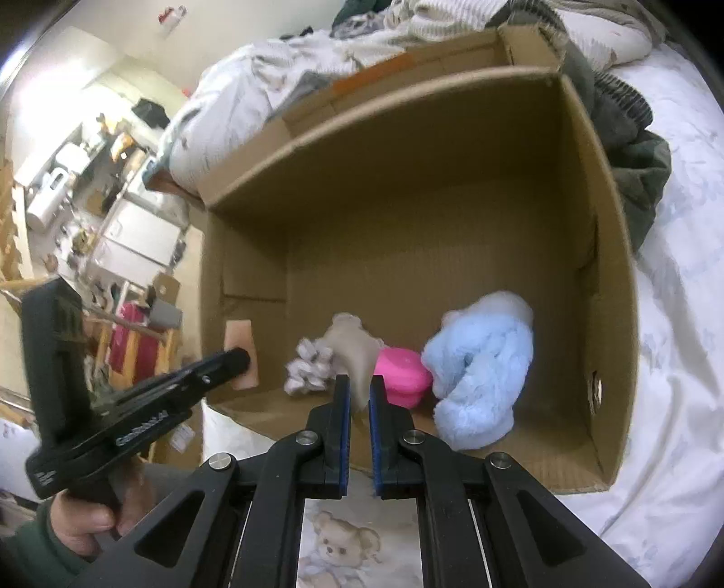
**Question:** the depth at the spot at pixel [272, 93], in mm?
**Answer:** ~372 mm

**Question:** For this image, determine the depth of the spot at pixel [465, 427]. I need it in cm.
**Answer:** ~10.9 cm

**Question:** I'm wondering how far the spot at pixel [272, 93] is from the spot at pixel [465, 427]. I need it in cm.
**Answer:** ~56.1 cm

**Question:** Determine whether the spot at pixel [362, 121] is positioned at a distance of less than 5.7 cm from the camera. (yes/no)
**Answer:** no

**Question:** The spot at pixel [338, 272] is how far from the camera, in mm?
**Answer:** ~259 mm

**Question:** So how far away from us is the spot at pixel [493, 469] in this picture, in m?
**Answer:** ~0.064 m

